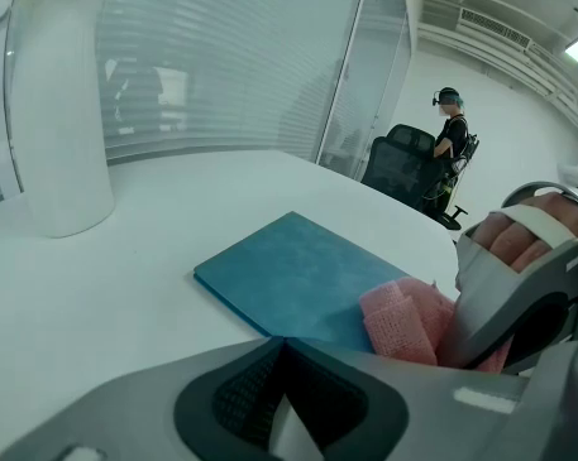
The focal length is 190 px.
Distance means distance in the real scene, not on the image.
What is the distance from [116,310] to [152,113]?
0.39 metres

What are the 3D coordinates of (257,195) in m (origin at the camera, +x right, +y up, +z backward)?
(-0.049, 0.056, -0.295)

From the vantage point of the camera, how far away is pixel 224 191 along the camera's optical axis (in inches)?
10.95

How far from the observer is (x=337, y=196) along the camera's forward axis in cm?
39.3

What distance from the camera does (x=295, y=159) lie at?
1.965ft

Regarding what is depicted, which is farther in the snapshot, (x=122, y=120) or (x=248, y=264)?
(x=122, y=120)

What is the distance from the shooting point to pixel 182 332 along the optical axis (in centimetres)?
10.1

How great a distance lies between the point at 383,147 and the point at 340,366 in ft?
5.14

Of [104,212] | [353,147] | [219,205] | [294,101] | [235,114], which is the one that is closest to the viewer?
[104,212]

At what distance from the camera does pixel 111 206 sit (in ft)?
0.56

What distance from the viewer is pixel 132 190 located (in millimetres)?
217

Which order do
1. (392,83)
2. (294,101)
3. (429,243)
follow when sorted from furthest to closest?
(392,83) → (294,101) → (429,243)

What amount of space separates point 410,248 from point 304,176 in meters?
0.29

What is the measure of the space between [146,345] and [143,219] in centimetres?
14.2

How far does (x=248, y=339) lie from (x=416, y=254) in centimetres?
28.6

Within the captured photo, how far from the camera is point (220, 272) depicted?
0.467ft

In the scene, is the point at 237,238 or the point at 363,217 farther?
the point at 363,217

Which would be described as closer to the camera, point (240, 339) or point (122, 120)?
point (240, 339)

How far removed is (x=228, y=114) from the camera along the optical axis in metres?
0.46

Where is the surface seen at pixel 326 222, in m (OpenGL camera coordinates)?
(0.056, 0.011, -0.278)

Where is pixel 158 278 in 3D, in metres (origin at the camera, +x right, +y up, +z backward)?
(-0.102, -0.036, -0.127)

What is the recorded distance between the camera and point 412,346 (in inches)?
3.86

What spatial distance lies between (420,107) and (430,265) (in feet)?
10.79
